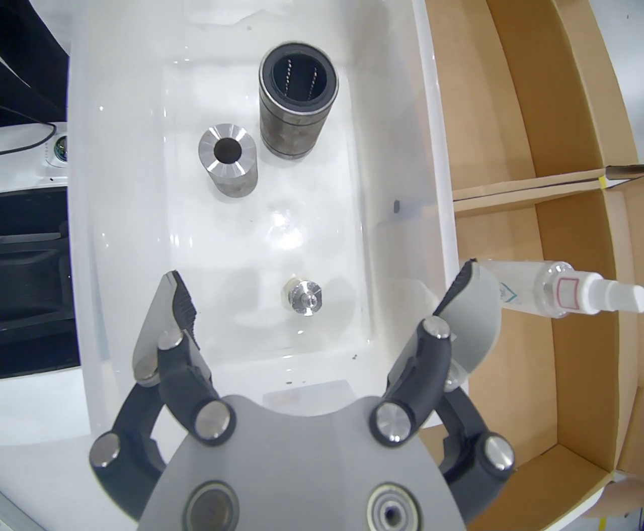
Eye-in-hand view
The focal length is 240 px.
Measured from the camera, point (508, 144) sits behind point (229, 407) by 8 inches.
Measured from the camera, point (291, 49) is 6 inches away.
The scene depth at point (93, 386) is 4 inches.
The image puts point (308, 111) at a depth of 6 inches.
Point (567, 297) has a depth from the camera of 5 inches.
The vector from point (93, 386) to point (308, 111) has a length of 7 inches.
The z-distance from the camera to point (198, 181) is 8 inches.
